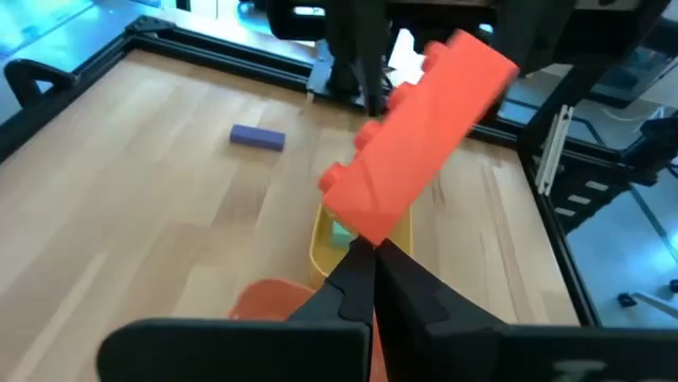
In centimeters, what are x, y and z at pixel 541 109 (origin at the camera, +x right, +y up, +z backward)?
(35.2, 14.9, -59.9)

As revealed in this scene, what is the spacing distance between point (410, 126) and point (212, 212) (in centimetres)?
35.9

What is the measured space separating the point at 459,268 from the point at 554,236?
0.622ft

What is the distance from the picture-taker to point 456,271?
1.445 ft

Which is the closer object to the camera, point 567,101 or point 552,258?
point 552,258

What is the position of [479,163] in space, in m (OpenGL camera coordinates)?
(0.242, 0.053, -0.601)

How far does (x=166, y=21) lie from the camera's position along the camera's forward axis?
2.055 feet

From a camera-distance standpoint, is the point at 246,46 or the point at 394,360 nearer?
the point at 394,360

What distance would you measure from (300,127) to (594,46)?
421 millimetres

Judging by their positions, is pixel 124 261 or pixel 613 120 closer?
pixel 124 261

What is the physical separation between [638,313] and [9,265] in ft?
7.105

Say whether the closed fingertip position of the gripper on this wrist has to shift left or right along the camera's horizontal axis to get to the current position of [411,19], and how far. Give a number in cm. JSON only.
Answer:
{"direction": "right", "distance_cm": 3.3}

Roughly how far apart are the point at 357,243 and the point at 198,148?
43.2cm

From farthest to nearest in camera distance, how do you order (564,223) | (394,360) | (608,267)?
1. (608,267)
2. (564,223)
3. (394,360)

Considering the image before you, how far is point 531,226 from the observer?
52.6 centimetres

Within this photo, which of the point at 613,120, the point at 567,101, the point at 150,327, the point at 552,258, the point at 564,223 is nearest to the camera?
the point at 150,327

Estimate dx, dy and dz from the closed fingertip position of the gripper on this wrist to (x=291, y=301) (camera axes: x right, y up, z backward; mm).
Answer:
(-57, -81, -207)

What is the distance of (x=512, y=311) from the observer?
1.375ft

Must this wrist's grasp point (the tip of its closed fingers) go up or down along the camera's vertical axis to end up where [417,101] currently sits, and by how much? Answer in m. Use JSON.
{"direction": "up", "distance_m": 0.047}

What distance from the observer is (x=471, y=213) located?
20.29 inches

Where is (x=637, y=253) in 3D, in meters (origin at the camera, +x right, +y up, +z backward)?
(1.644, -0.327, -1.884)

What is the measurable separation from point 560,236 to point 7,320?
66.7 cm

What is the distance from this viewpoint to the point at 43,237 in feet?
1.136

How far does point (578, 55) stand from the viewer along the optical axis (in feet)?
0.622

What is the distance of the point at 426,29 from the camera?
21.2 centimetres

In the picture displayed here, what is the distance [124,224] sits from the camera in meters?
0.376

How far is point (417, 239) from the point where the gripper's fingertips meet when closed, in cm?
36.4
